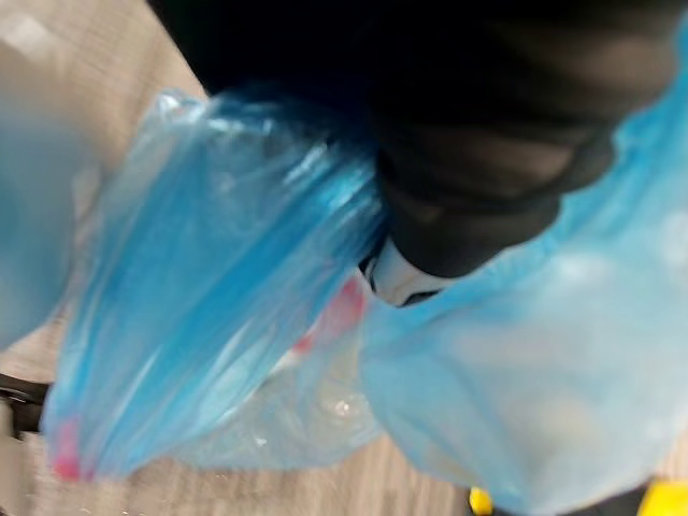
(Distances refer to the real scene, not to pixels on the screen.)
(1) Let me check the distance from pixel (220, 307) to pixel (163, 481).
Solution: 65 cm
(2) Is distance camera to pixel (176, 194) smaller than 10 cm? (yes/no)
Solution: yes
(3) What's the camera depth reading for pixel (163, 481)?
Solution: 56 cm
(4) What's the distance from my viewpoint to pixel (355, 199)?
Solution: 8 cm
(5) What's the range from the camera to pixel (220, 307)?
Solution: 10 cm
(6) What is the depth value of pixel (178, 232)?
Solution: 9 cm
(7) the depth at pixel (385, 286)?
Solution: 10 cm
